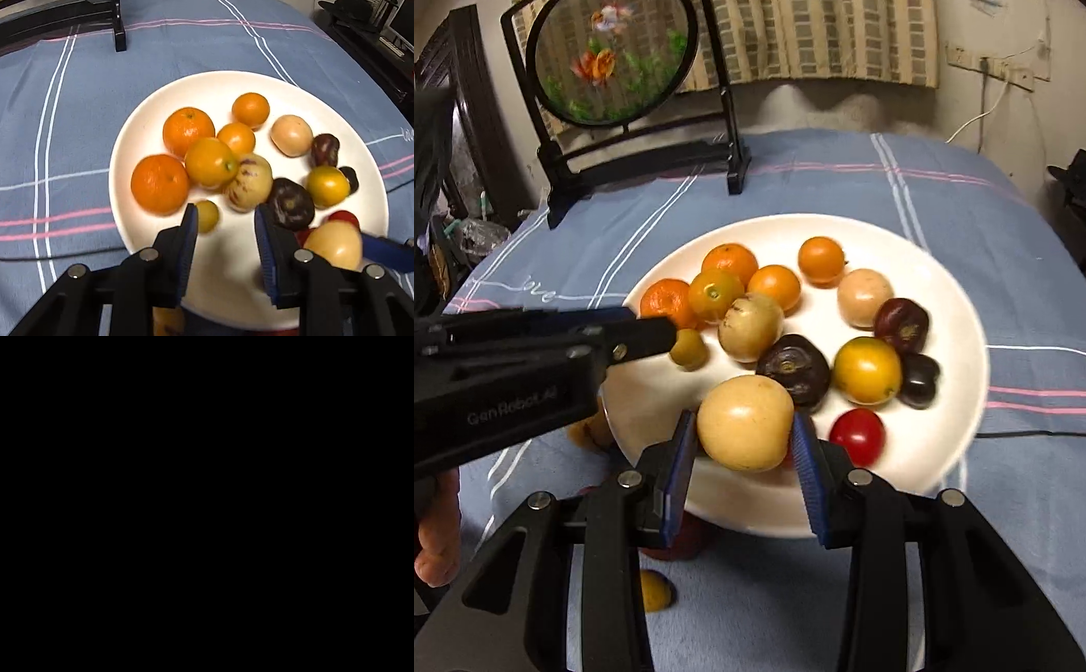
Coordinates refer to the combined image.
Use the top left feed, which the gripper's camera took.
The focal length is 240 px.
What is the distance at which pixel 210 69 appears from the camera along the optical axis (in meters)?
0.296

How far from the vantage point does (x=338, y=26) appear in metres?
0.909

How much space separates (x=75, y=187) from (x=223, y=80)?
186mm

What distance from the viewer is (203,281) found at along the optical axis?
15.7 centimetres

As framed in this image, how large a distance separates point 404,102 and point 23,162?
109.9 centimetres

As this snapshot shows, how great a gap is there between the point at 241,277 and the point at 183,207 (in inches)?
2.81

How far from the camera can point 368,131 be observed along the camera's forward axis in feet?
0.895

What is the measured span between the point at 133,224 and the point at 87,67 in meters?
0.241

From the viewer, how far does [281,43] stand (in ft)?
1.162

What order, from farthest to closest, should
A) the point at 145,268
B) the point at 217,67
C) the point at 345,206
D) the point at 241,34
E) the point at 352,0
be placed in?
the point at 352,0 → the point at 241,34 → the point at 217,67 → the point at 345,206 → the point at 145,268

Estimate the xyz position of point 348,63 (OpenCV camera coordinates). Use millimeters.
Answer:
(267, -195, 370)

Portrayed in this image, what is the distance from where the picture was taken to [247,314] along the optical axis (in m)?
0.134

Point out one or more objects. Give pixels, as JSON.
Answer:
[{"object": "tablecloth", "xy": [9, 142]}]

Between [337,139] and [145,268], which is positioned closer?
[145,268]

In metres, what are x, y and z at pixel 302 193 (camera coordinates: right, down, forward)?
(0.077, 0.022, 0.185)

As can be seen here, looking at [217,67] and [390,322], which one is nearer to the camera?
[390,322]

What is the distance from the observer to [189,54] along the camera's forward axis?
31.0cm

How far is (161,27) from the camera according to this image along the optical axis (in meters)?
0.344
